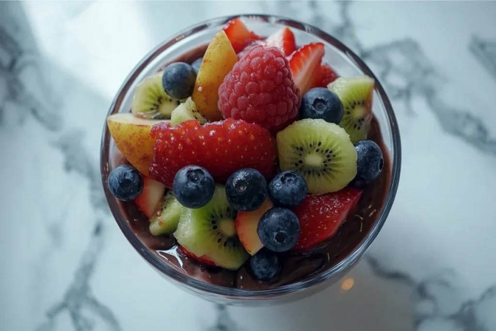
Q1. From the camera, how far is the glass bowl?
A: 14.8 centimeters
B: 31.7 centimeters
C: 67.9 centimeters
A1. B: 31.7 centimeters

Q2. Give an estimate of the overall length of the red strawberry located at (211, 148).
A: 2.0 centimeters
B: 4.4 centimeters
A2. B: 4.4 centimeters

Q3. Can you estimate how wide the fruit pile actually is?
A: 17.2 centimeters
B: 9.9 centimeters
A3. B: 9.9 centimeters

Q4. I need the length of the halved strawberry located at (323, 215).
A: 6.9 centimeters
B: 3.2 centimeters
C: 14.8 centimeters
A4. B: 3.2 centimeters

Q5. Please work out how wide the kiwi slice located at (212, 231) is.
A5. 2.7 centimeters

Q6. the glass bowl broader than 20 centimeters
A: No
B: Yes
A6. A: No

